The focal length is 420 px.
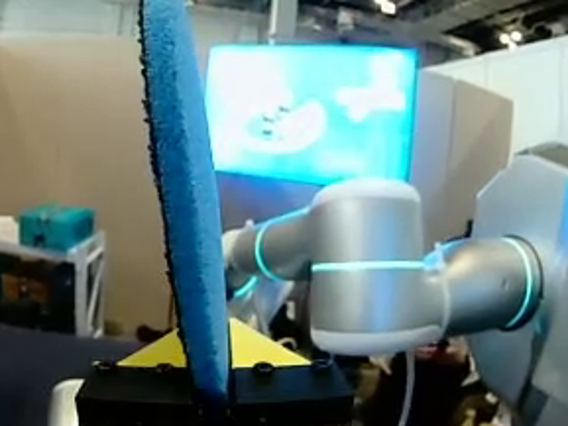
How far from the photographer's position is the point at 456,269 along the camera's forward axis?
1.445 feet

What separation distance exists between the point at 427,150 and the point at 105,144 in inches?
75.56

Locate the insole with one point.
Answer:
(177, 195)

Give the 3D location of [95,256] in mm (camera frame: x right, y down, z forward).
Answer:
(-1018, 257, 2102)

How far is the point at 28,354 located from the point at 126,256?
1.582 meters

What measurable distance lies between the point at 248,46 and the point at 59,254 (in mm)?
1411

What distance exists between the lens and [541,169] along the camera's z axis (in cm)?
47.2

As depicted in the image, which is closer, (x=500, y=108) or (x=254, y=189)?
(x=254, y=189)

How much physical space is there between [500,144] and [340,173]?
166.4 centimetres

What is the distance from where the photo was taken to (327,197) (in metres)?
0.424

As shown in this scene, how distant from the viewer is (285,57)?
185.1cm

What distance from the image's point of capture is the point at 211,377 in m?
0.084

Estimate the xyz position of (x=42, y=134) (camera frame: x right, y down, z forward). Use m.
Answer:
(-1.501, -0.468, 2.247)

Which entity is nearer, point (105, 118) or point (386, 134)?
point (386, 134)

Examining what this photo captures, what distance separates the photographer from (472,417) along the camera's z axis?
202.2 cm

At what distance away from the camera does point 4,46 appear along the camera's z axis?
213.2cm

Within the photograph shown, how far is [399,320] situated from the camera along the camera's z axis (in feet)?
1.322

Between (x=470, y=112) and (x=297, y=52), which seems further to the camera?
(x=470, y=112)
